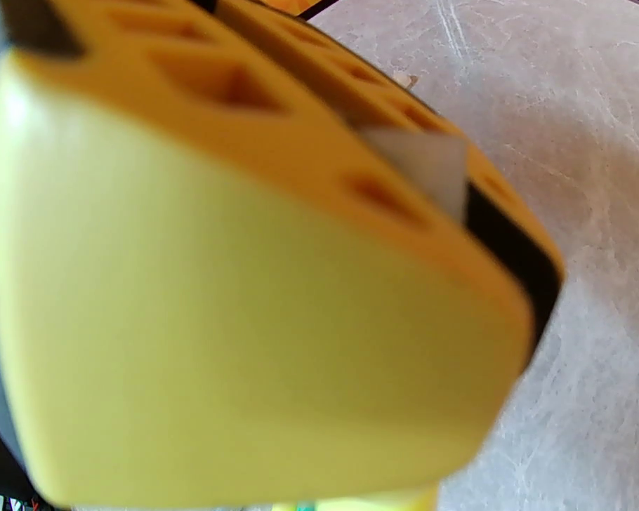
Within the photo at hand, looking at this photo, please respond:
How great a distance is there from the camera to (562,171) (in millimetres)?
277

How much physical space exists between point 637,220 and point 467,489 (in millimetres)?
187

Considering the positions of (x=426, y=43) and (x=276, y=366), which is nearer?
(x=276, y=366)

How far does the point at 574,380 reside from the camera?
0.208 metres

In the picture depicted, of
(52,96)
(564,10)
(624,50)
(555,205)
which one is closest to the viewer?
(52,96)

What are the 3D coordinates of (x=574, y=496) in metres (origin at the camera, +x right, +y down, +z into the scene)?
(0.120, 0.111, 0.177)

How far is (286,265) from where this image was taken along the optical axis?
0.029 metres

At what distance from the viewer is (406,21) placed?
1.516 ft

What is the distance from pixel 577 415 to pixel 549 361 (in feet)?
0.110

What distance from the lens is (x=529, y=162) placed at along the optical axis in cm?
29.3

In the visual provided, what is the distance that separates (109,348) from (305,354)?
0.044ft

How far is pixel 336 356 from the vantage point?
3.2 centimetres

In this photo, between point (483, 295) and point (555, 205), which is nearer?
point (483, 295)

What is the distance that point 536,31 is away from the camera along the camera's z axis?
0.370 m

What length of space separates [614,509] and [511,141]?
0.248m

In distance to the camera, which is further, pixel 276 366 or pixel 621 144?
pixel 621 144

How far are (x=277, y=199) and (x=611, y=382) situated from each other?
0.235m

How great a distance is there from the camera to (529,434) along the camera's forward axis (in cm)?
20.5

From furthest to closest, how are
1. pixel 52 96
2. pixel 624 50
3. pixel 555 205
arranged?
pixel 624 50, pixel 555 205, pixel 52 96

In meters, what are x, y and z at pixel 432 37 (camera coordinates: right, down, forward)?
(0.107, -0.222, 0.424)

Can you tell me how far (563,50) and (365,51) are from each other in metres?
0.200

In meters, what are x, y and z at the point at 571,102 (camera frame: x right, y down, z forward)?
(0.187, -0.124, 0.307)

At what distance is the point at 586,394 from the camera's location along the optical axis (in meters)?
0.201
